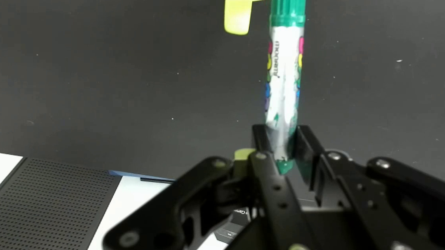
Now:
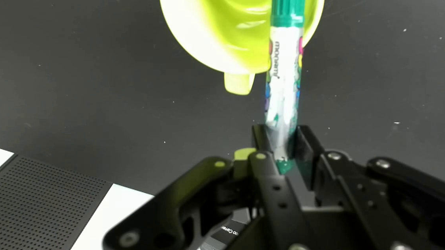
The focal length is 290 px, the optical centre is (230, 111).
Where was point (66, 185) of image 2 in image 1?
[74, 187]
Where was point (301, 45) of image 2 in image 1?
moved
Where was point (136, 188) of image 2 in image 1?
[148, 171]
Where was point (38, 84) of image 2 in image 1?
[36, 77]
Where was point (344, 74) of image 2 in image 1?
[342, 18]
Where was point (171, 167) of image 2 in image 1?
[181, 143]
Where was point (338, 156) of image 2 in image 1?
on the gripper
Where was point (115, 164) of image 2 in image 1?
[124, 149]
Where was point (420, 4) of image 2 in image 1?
out of view
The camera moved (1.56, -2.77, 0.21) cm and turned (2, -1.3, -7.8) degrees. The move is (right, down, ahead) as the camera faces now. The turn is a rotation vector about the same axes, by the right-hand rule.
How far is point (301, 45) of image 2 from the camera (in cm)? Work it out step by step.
In image 1: it moved, so can't triangulate
Depth by eye ≈ 15.2 cm
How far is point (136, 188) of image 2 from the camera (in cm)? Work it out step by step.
In image 1: (148, 171)
Lens distortion: small
Corrected for the turn = (148, 171) rotated by (-2, 1.3, 7.8) degrees = (146, 170)
Parallax in y = 170 - 188 = -18 px
Pixels from centre = 170 - 111 = 59 px
Depth = (focal length * move down - pixels from centre * move ahead) / parallax = (290 * (-2.77) - 59 * 0.21) / (-18) = (-803.3 - 12.39) / (-18) = -815.69 / (-18) = 45.3 cm
